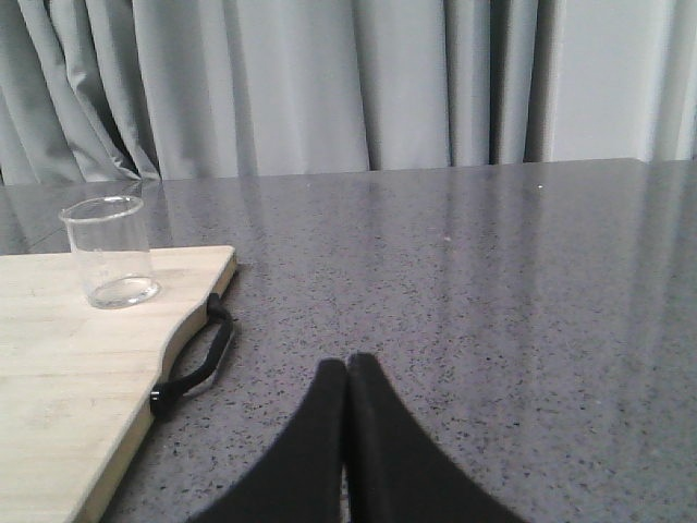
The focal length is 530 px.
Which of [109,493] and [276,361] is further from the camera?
[276,361]

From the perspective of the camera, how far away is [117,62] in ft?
2.232

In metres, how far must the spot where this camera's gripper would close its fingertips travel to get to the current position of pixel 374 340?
0.203

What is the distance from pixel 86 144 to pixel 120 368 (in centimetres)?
56.1

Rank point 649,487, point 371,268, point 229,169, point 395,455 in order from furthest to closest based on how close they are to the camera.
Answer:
point 229,169
point 371,268
point 649,487
point 395,455

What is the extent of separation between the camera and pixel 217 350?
0.296 metres

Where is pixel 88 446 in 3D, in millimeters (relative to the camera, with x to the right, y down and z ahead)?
(-108, 80, 221)

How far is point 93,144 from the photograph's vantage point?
0.732 meters

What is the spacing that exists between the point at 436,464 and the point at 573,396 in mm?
213

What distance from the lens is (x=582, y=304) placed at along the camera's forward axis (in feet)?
1.135

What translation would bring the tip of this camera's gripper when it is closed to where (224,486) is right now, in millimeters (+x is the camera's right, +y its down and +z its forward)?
(-53, 65, 102)

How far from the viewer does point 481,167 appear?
2.337 ft

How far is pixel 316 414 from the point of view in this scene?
0.089 metres

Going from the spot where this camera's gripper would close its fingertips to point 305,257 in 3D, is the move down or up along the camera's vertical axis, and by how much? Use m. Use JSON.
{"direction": "up", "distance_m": 0.025}

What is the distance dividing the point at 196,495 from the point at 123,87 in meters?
0.613

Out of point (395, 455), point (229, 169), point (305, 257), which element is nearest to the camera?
point (395, 455)

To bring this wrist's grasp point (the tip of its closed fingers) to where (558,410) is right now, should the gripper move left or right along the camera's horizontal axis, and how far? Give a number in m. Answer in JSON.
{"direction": "right", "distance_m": 0.096}

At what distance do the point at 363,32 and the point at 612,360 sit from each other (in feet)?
1.779

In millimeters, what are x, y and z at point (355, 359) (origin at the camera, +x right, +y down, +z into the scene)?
(1, 23, 112)

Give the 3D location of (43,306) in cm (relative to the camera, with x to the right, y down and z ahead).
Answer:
(-20.0, 3.7, 34.7)

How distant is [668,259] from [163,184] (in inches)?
23.39

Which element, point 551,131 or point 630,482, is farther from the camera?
point 551,131

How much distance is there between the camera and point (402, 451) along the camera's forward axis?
0.078m

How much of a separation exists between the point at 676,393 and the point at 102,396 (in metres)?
0.272

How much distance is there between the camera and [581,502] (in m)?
0.203

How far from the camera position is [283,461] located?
76mm

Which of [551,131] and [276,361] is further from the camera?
[551,131]
